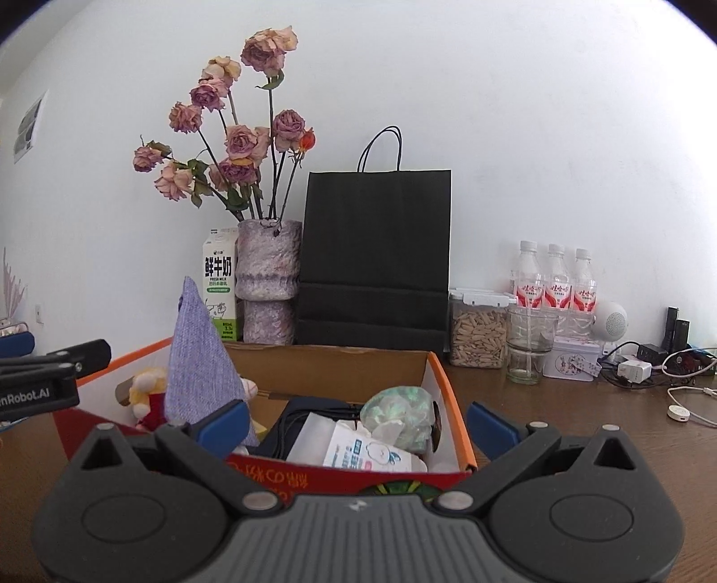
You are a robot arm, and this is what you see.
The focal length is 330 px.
Along the viewing direction, how far away is the orange-edged cardboard box @ (449, 397) (cm)? Answer in JSON. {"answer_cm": 25.0}
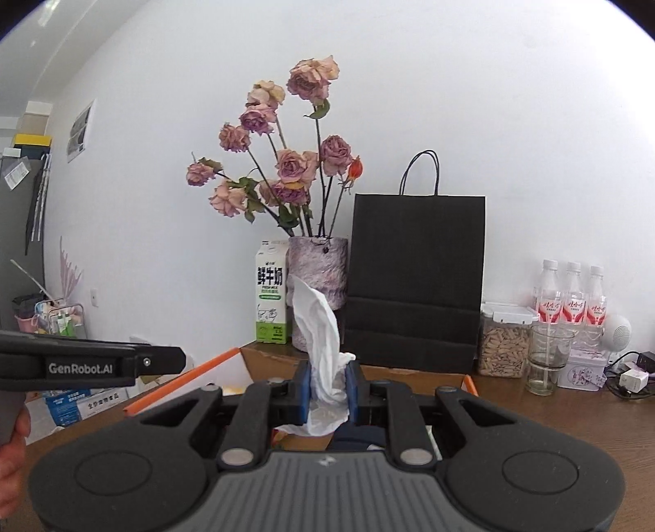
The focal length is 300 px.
Along the viewing direction, how far away is the plain white wall @ (491, 102) (cm)? Answer in JSON. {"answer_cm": 50.6}
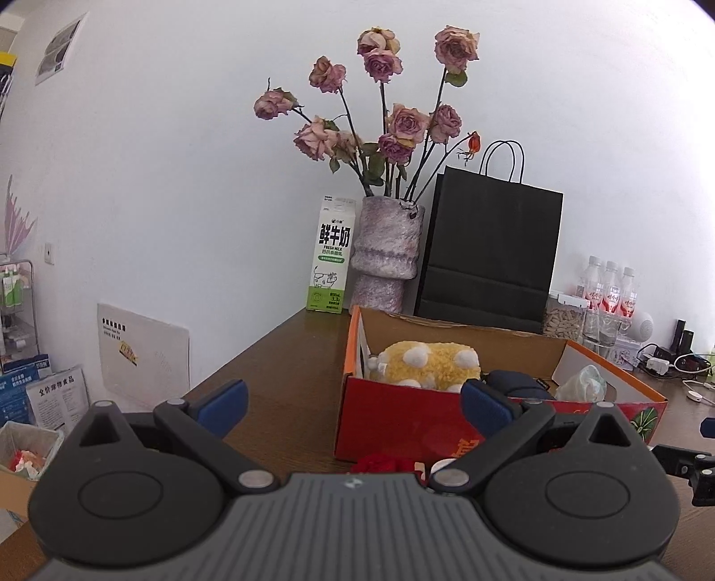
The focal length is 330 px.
Along the viewing direction, how far away is the spot at (297, 376) (cm)? Answer in JSON. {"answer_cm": 36.2}
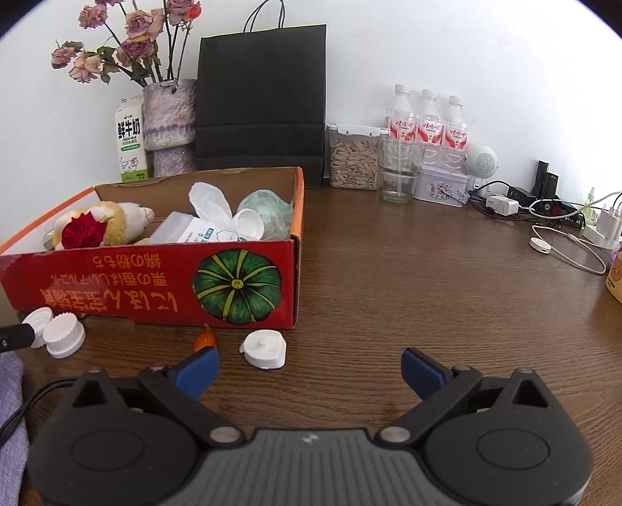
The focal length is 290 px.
Along the viewing direction, how far away is the spot at (387, 466) (cm)? Answer in JSON. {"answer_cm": 4.6}
